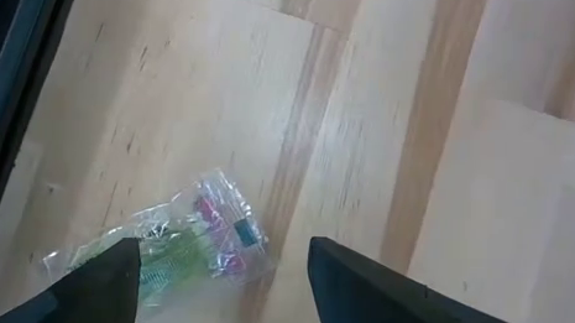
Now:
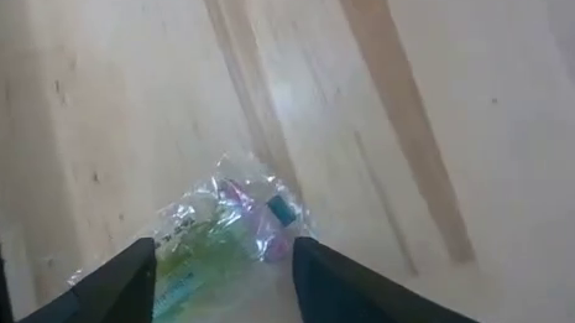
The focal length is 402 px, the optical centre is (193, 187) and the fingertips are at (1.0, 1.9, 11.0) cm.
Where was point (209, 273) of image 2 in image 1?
[174, 276]
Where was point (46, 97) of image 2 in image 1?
[130, 55]
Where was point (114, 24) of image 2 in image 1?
[221, 31]
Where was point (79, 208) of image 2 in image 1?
[101, 161]
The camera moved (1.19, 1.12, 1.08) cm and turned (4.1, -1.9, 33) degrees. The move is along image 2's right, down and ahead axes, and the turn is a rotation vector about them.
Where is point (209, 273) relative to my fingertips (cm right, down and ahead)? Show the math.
In image 1: (174, 276)
Lens distortion: small
Corrected for the turn = (174, 276) rotated by (-4.1, 1.9, -33) degrees = (247, 297)
Disparity in x = 247 - 209 = 38 px
Pixels from centre = 247 - 193 = 54 px
Depth = (focal length * move right - pixels from centre * move ahead) / disparity = (402 * 1.19 - 54 * 1.08) / 38 = (478.38 - 58.32) / 38 = 420.06 / 38 = 11.1 cm
Right of the camera = (x - centre x) * depth / focal length = (209 - 193) * 11.1 / 402 = 0.4 cm
Down from the camera = (y - centre y) * depth / focal length = (273 - 187) * 11.1 / 402 = 2.4 cm
From the fingertips = (right, down, depth) - fingertips = (0.4, 2.4, 11.1) - (1.0, 1.9, 11.0) = (-0.6, 0.5, 0.1) cm
Between the fingers? yes
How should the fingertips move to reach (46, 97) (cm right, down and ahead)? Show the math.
In image 1: (130, 55)
Lens distortion: small
Corrected for the turn = (130, 55) rotated by (-4.1, 1.9, -33) degrees = (92, 136)
Disparity in x = 92 - 46 = 46 px
Pixels from centre = 92 - 193 = -101 px
Depth = (focal length * move right - pixels from centre * move ahead) / disparity = (402 * 1.19 - (-101) * 1.08) / 46 = (478.38 - (-109.08)) / 46 = 587.46 / 46 = 12.8 cm
Right of the camera = (x - centre x) * depth / focal length = (46 - 193) * 12.8 / 402 = -4.7 cm
Down from the camera = (y - centre y) * depth / focal length = (97 - 187) * 12.8 / 402 = -2.9 cm
From the fingertips = (right, down, depth) - fingertips = (-4.7, -2.9, 12.8) - (1.0, 1.9, 11.0) = (-5.7, -4.8, 1.8) cm
Between the fingers? no
